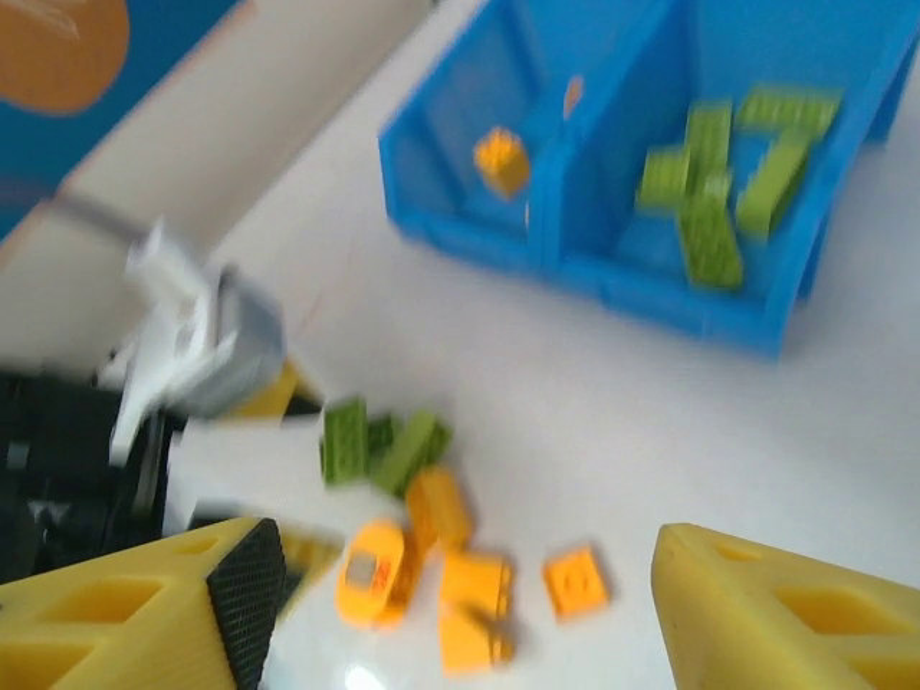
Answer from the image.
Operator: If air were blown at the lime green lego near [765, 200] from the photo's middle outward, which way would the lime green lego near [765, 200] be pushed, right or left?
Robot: right
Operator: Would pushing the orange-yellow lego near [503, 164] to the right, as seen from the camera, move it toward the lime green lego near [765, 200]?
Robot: yes
